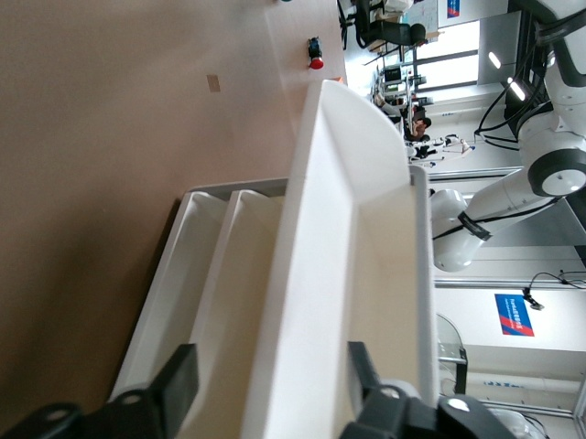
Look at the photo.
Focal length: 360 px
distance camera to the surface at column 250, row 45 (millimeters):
636
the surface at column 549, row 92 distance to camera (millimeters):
598
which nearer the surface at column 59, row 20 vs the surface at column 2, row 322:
surface at column 2, row 322
